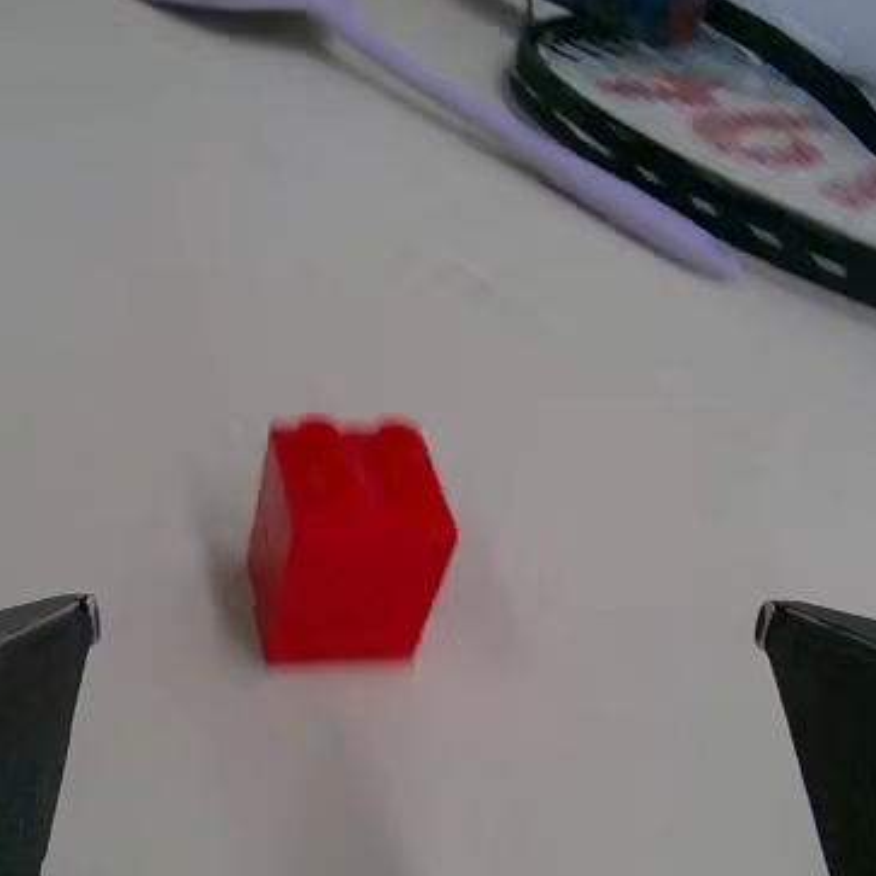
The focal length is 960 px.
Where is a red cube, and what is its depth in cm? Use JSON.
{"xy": [348, 539], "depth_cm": 17.0}
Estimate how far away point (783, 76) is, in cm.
55.4
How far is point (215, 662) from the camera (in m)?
0.19
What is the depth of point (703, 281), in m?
0.37
